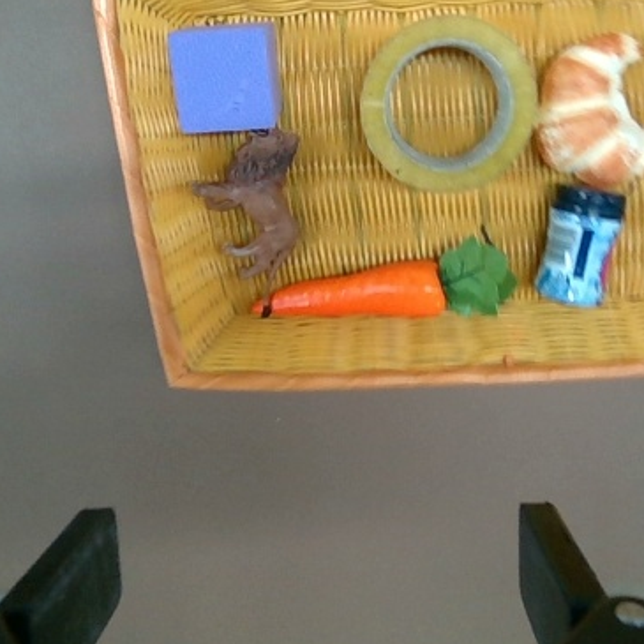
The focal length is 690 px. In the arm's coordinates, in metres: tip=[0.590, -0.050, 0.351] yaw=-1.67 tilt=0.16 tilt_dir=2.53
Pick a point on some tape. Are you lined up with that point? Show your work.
Tape: at (426, 172)
Where the gripper would land: (383, 227)
Offset right in the image ≈ 0.030 m
Offset up in the image ≈ 0.046 m
Image right, in the arm's axes = (cos(yaw), sin(yaw)) = (cos(-1.67), sin(-1.67)) = (-0.099, -0.995)
Image up, in the arm's axes = (-sin(yaw), cos(yaw)) = (0.995, -0.099)
Move = offset right × image right + offset up × image up = 0.030 × (-0.099, -0.995) + 0.046 × (0.995, -0.099) = (0.043, -0.034) m
Target = tip + move = (0.590, -0.050) + (0.043, -0.034) = (0.633, -0.084) m
Length of the move = √(0.043² + (-0.034)²) = 0.055 m
Lined up (within 0.02 m)? 0.055 ≥ 0.02, so no
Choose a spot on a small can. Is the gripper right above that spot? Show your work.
Small can: at (586, 219)
Where the gripper would land: (383, 227)
Offset right in the image ≈ 0.135 m
Offset up in the image ≈ 0.013 m
Image right, in the arm's axes = (cos(yaw), sin(yaw)) = (cos(-1.67), sin(-1.67)) = (-0.099, -0.995)
Image up, in the arm's axes = (-sin(yaw), cos(yaw)) = (0.995, -0.099)
Move = offset right × image right + offset up × image up = 0.135 × (-0.099, -0.995) + 0.013 × (0.995, -0.099) = (0.000, -0.136) m
Target = tip + move = (0.590, -0.050) + (0.000, -0.136) = (0.590, -0.186) m
Length of the move = √(0.000² + (-0.136)²) = 0.136 m
Lined up (within 0.02 m)? 0.136 ≥ 0.02, so no
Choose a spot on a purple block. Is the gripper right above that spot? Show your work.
Purple block: at (226, 66)
Where the gripper would land: (383, 227)
Offset right in the image ≈ -0.092 m
Offset up in the image ≈ 0.113 m
Image right, in the arm's axes = (cos(yaw), sin(yaw)) = (cos(-1.67), sin(-1.67)) = (-0.099, -0.995)
Image up, in the arm's axes = (-sin(yaw), cos(yaw)) = (0.995, -0.099)
Move = offset right × image right + offset up × image up = -0.092 × (-0.099, -0.995) + 0.113 × (0.995, -0.099) = (0.122, 0.080) m
Target = tip + move = (0.590, -0.050) + (0.122, 0.080) = (0.712, 0.030) m
Length of the move = √(0.122² + 0.080²) = 0.146 m
Lined up (within 0.02 m)? 0.146 ≥ 0.02, so no
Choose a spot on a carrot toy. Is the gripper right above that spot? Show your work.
Carrot toy: at (470, 281)
Where the gripper would land: (383, 227)
Offset right in the image ≈ 0.061 m
Offset up in the image ≈ -0.032 m
Image right, in the arm's axes = (cos(yaw), sin(yaw)) = (cos(-1.67), sin(-1.67)) = (-0.099, -0.995)
Image up, in the arm's axes = (-sin(yaw), cos(yaw)) = (0.995, -0.099)
Move = offset right × image right + offset up × image up = 0.061 × (-0.099, -0.995) + (-0.032) × (0.995, -0.099) = (-0.038, -0.058) m
Target = tip + move = (0.590, -0.050) + (-0.038, -0.058) = (0.552, -0.108) m
Length of the move = √((-0.038)² + (-0.058)²) = 0.069 m
Lined up (within 0.02 m)? 0.069 ≥ 0.02, so no
